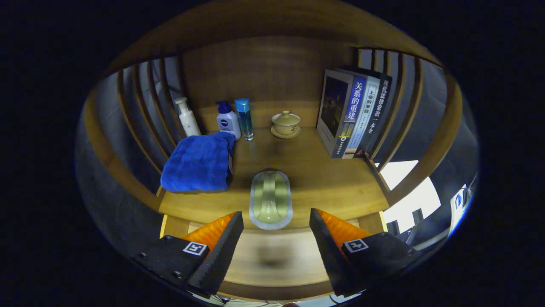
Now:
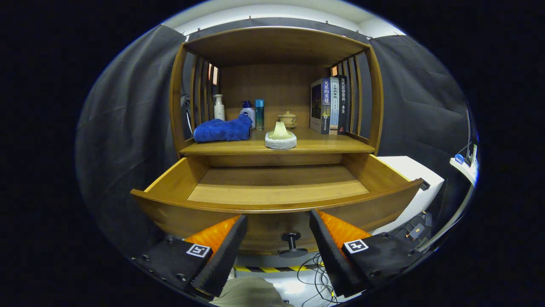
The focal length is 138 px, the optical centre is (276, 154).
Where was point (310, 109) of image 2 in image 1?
[320, 106]
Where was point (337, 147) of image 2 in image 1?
[346, 212]
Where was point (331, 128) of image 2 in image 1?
[347, 152]
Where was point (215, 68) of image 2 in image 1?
[172, 59]
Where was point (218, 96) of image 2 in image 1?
[180, 102]
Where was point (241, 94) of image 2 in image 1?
[215, 87]
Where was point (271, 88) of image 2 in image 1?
[260, 73]
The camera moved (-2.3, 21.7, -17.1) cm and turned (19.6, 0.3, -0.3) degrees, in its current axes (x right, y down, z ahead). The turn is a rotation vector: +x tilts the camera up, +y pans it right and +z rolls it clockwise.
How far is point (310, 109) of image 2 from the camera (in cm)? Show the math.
Match in image 1: (320, 106)
Lens distortion: too large to triangulate
Depth ~ 59.7 cm
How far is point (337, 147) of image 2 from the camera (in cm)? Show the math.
Match in image 1: (346, 212)
Lens distortion: too large to triangulate
Depth ~ 32.7 cm
